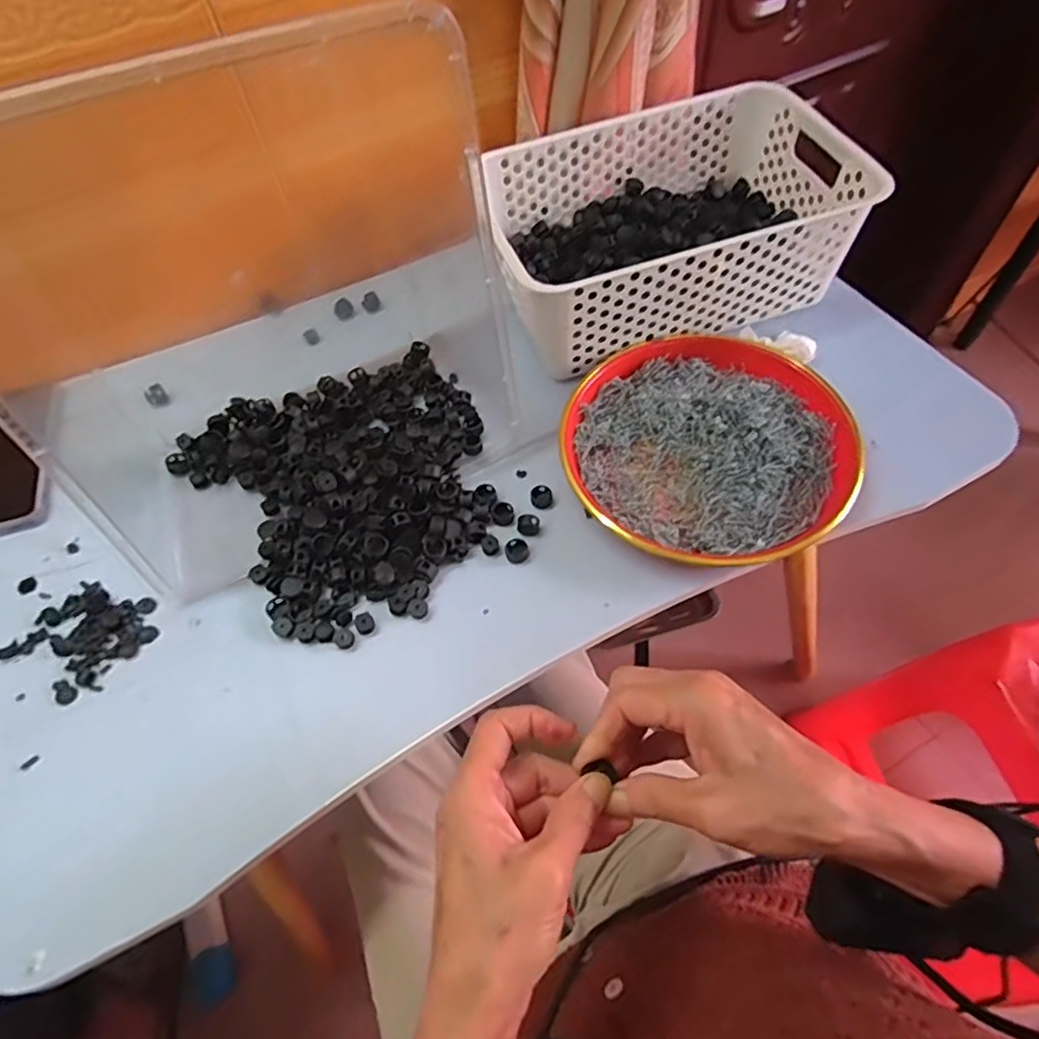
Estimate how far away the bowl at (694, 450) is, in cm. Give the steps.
Opposite edges: (560, 450), (865, 450)
Physical size ≈ 23.9 cm
Apparent size = 865 - 560 = 305 px
Focal length ≈ 620 px
Distance = focal length * physical size / apparent size = 620 * 23.9 / 305 = 48.6 cm
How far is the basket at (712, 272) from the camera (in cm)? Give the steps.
Opposite edges: (505, 283), (887, 171)
Physical size ≈ 36.0 cm
Apparent size = sqrt((887 - 505)^2 + (283 - 171)^2) = 398 px
Distance = focal length * physical size / apparent size = 620 * 36.0 / 398 = 56.1 cm
